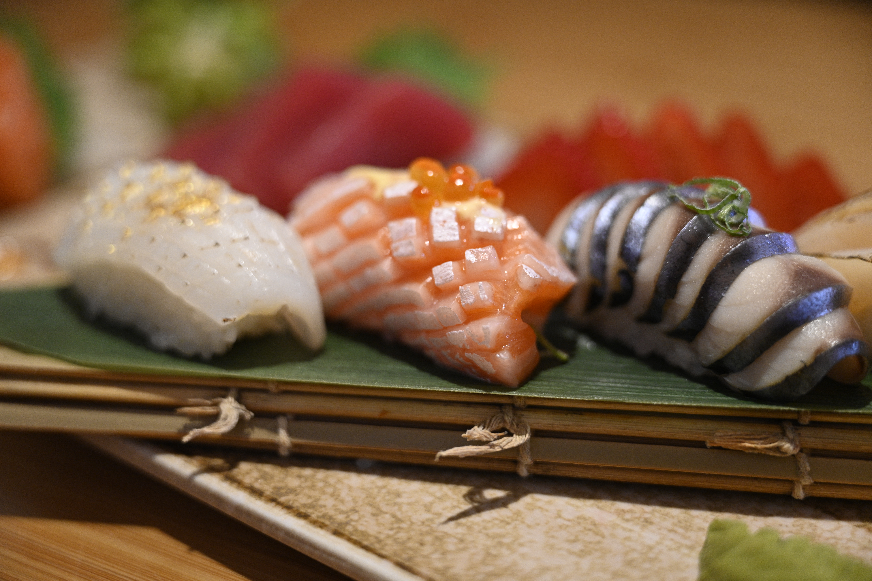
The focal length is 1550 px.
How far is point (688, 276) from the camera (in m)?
0.327
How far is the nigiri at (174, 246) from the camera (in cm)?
37.1
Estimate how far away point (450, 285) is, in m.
0.336
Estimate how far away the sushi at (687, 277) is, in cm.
34.6
